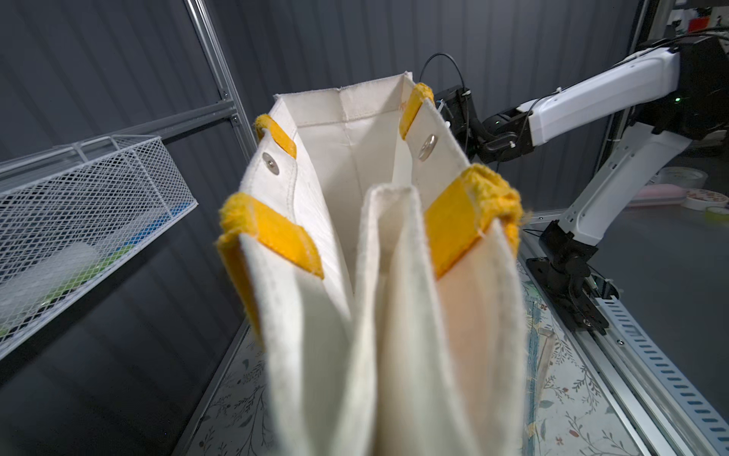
What's the range from the camera to the point at (478, 83) (cm)? Number only.
64.9

Could you figure out which of the point at (563, 267) and the point at (248, 205) is farther away?
point at (563, 267)

The point at (667, 116) — depth (cm)? Number only.
35.9

What's the distance from my viewpoint to the point at (497, 155) (cm)? Number only.
40.1

